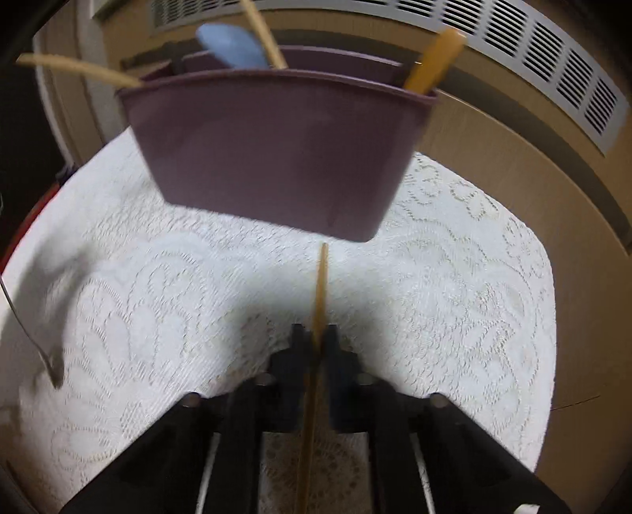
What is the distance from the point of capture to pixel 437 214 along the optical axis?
0.596 feet

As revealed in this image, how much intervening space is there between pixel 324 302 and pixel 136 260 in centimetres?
13.5

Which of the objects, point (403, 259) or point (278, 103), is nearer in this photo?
point (278, 103)

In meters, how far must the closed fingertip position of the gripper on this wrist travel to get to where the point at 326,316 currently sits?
0.012

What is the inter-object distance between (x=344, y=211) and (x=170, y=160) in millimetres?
113

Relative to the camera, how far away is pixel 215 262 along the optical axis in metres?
0.144

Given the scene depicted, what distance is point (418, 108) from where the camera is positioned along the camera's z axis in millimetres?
76

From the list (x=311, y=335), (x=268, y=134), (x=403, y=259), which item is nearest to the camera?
(x=268, y=134)

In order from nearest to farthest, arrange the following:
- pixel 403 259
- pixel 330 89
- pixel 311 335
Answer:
pixel 330 89 → pixel 311 335 → pixel 403 259

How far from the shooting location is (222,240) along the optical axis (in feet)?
0.502

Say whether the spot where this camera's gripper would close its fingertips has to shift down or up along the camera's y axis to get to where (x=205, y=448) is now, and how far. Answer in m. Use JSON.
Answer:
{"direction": "down", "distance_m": 0.023}

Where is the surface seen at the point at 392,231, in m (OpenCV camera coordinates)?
(0.056, -0.026, 0.169)

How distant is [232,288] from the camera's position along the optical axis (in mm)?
136

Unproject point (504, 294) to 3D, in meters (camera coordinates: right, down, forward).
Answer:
(0.150, 0.021, 0.150)

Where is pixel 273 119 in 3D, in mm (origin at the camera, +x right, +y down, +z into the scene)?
(-18, -66, 93)

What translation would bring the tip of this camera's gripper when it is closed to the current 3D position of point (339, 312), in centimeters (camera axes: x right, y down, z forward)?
(1.2, -1.1, 0.6)

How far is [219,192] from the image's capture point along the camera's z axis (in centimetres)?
14.1

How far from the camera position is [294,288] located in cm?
14.0

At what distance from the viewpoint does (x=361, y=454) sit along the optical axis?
9.5 cm

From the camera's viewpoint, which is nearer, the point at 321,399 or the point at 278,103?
the point at 278,103

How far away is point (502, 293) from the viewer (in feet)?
0.494

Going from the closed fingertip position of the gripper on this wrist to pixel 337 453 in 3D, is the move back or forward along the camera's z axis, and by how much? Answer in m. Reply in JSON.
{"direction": "back", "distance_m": 0.034}

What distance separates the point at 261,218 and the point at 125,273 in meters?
0.107

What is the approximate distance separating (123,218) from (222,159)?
122mm

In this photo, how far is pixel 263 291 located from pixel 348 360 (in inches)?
2.59

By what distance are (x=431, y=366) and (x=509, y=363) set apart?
7.2 cm
